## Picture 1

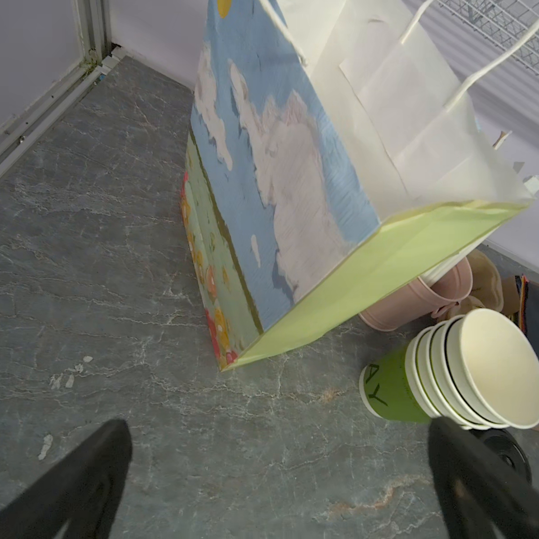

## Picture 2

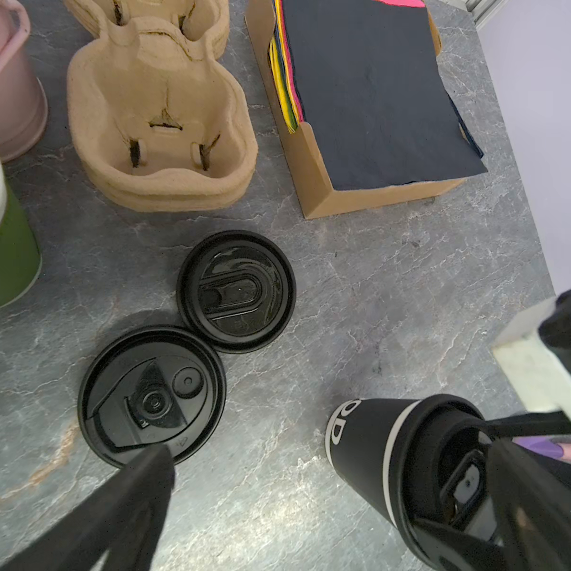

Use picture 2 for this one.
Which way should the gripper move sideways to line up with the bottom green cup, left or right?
Left.
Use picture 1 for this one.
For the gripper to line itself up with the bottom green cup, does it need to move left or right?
Right.
